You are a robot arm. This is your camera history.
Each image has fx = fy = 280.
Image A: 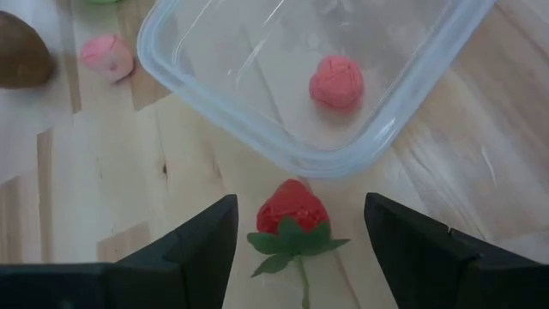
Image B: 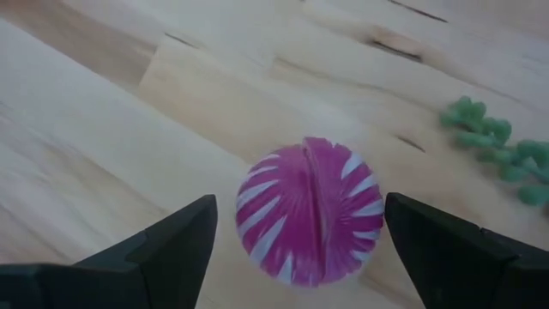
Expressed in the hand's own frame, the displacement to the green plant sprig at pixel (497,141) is 79 mm right, 22 mm up and 11 mm forward.
